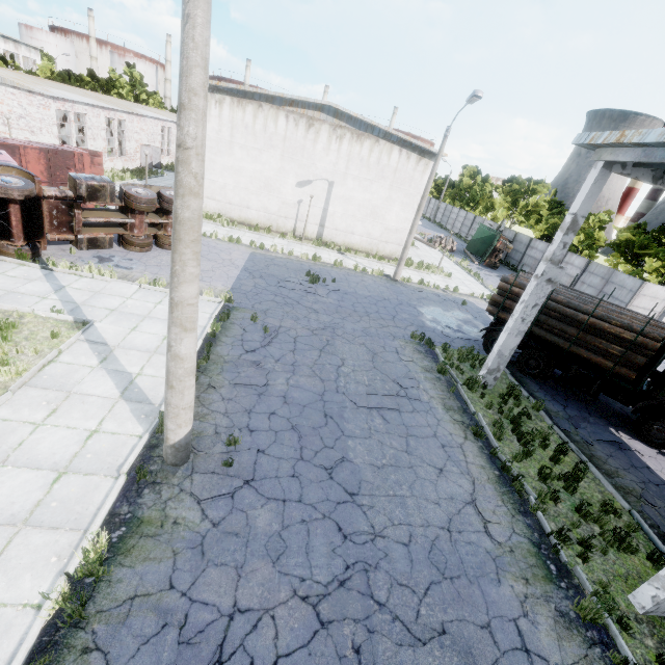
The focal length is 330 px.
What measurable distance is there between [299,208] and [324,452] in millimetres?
20781

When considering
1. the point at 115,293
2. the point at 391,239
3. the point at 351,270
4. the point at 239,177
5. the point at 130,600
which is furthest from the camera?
the point at 391,239

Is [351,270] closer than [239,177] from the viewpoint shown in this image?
Yes

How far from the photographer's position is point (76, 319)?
32.3 ft

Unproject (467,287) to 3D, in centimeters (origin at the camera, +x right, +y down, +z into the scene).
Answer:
(1025, -344, 2533)

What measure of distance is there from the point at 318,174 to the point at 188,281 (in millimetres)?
21524

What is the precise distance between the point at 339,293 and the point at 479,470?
1096 cm

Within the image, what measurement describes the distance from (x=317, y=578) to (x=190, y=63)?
7.44 meters

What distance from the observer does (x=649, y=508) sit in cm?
895

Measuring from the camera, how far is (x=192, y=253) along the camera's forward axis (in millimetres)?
4730

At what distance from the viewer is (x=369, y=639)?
4.96 m

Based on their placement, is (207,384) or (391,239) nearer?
(207,384)

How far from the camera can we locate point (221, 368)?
969 cm

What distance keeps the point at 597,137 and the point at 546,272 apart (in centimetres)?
366

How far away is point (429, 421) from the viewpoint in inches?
391

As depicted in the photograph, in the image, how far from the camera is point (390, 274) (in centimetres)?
2248

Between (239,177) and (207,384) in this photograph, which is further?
(239,177)

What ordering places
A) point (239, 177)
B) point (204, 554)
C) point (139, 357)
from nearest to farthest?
point (204, 554), point (139, 357), point (239, 177)

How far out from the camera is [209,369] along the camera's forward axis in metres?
9.48

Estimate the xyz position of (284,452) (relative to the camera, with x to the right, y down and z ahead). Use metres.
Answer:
(-1.11, 2.75, 7.61)

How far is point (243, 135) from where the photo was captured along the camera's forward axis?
22.2m

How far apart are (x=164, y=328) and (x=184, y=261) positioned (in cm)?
690

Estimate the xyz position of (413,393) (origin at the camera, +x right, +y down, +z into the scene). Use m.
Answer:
(2.65, 2.00, 10.94)
